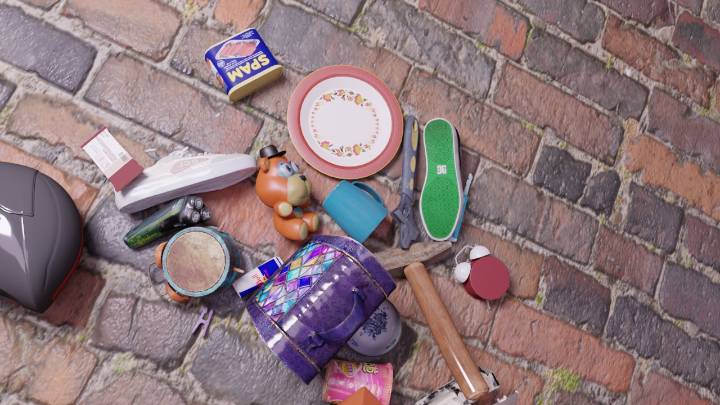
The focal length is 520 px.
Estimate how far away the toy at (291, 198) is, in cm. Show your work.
Edge pixels: (260, 149), (308, 236)
True size across the line of sight ~ 17.7 cm
Apparent size = sqrt((308 - 260)**2 + (236 - 149)**2) = 99 px
Depth = focal length * true size / apparent size = 520 * 17.7 / 99 = 93.0 cm
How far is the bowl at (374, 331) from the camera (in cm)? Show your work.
Edge pixels: (394, 306), (354, 351)
True size across the line of sight ~ 10.8 cm
Apparent size = sqrt((394 - 354)**2 + (351 - 306)**2) = 60 px
Depth = focal length * true size / apparent size = 520 * 10.8 / 60 = 93.6 cm
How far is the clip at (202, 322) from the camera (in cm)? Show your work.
Edge pixels: (213, 310), (202, 336)
True size across the line of sight ~ 4.9 cm
Apparent size = sqrt((213 - 202)**2 + (336 - 310)**2) = 28 px
Depth = focal length * true size / apparent size = 520 * 4.9 / 28 = 91.0 cm
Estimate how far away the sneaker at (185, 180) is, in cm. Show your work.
Edge pixels: (115, 197), (255, 159)
True size across the line of sight ~ 25.1 cm
Apparent size = sqrt((255 - 115)**2 + (197 - 159)**2) = 145 px
Depth = focal length * true size / apparent size = 520 * 25.1 / 145 = 90.0 cm
